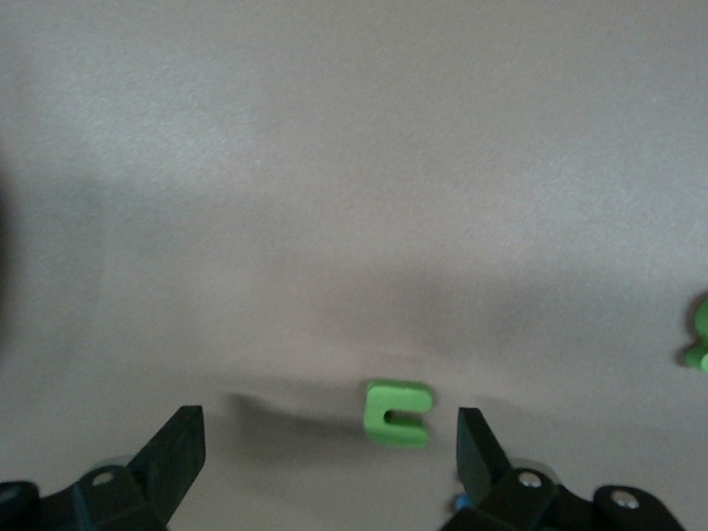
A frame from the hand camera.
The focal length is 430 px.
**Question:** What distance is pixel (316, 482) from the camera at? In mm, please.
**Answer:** 169 mm

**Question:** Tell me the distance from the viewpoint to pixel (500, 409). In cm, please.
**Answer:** 16.5 cm

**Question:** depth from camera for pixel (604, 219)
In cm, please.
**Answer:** 15.6 cm

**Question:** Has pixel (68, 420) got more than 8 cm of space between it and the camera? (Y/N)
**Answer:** Y

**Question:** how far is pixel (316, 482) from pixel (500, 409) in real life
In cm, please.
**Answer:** 7.7 cm

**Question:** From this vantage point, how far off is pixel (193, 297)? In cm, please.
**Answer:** 16.0 cm

